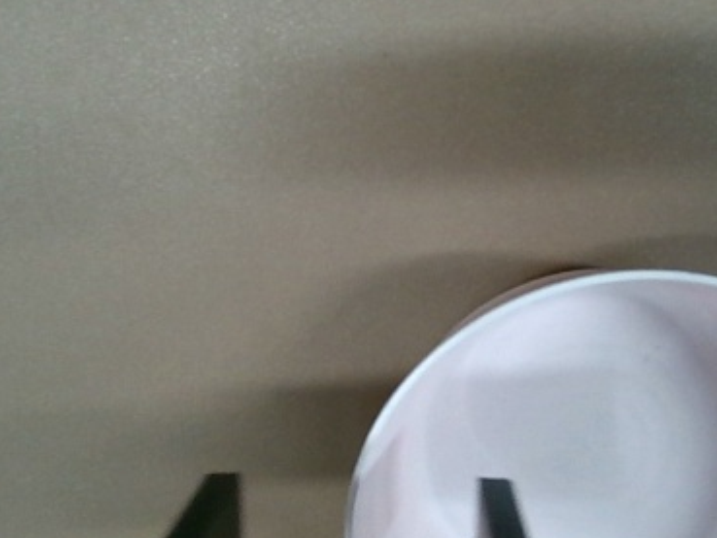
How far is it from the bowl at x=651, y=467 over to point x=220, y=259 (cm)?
Straight line: 12.4 cm.

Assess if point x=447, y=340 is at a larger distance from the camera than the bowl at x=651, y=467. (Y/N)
N.

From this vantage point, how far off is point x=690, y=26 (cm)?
It's about 16.9 cm away.

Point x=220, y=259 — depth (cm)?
It's 19.2 cm away.

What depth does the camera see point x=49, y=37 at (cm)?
The camera is 18.3 cm from point x=49, y=37.

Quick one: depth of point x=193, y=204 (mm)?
189 mm.

